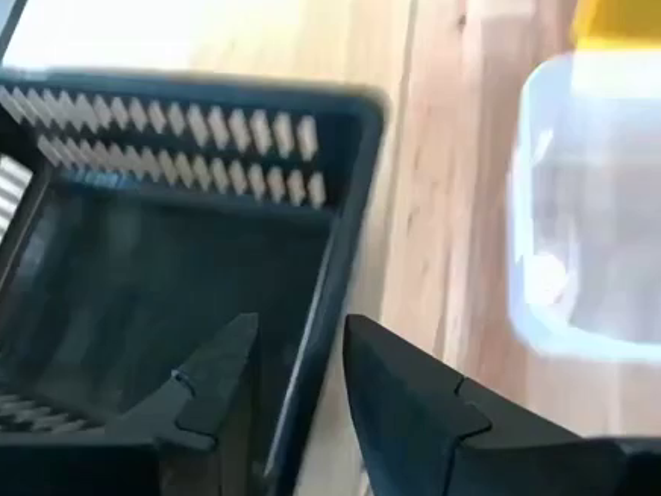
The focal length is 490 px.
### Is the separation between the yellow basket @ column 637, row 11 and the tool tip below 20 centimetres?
No.

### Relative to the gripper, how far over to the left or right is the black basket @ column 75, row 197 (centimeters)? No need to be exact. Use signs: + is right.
-9

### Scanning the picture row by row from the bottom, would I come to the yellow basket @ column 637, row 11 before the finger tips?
No.

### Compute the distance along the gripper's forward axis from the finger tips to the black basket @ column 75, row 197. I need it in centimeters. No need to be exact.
10

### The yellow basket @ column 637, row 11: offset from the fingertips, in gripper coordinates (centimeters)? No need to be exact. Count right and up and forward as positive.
23, 10, 26

